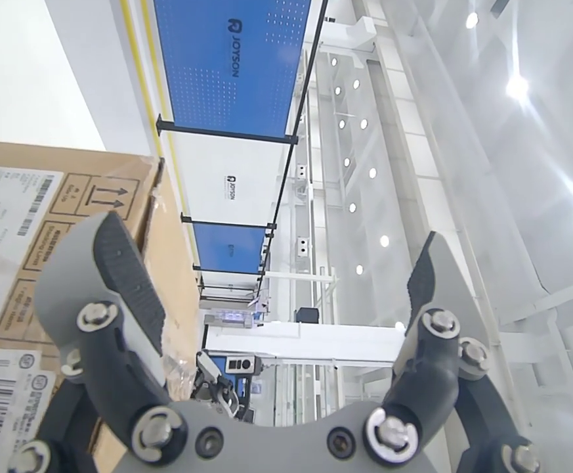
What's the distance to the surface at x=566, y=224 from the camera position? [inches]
165.0 inches.
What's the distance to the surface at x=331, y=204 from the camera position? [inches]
300.5 inches.
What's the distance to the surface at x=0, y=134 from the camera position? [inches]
10.4 inches.
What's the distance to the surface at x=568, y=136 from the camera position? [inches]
161.0 inches.
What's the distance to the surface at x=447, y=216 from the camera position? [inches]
230.5 inches.
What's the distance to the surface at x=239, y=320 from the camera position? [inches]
261.2 inches.
